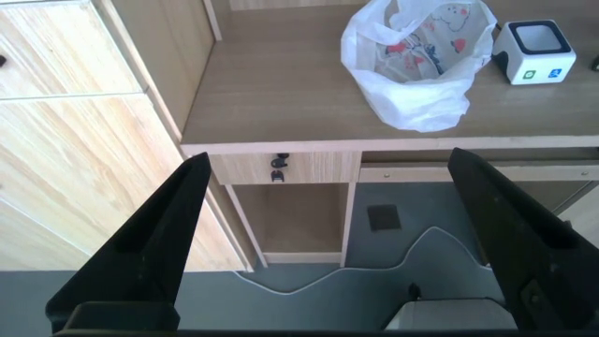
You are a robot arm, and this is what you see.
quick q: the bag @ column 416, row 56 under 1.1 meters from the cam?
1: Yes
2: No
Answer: 1
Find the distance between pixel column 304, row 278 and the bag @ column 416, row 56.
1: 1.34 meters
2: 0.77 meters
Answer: 2
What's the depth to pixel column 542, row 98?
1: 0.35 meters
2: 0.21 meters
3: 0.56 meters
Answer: 3
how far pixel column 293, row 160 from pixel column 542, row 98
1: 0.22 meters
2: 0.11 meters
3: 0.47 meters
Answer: 3
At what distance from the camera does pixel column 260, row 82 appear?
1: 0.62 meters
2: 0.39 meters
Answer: 1
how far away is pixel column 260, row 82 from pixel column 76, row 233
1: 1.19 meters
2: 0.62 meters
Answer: 2
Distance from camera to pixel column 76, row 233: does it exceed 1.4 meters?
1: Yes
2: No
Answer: 2
